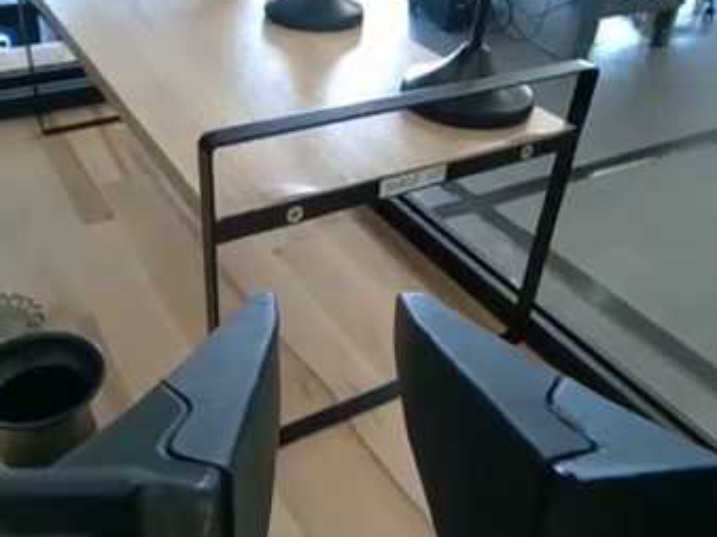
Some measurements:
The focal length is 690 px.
**Gripper-to-cup at [37, 378] alignment offset, please.**
About 7.4cm left and 4.6cm down.

**Robot self-check: advance 20cm in gripper direction; still short of the black holder at [315, 7]?**
yes

**What's the distance to the cup at [37, 378] from the camera position?**
Close to 17.6cm.

**Is my end effector aligned on the black holder at [315, 7] inside 4cm?**
yes

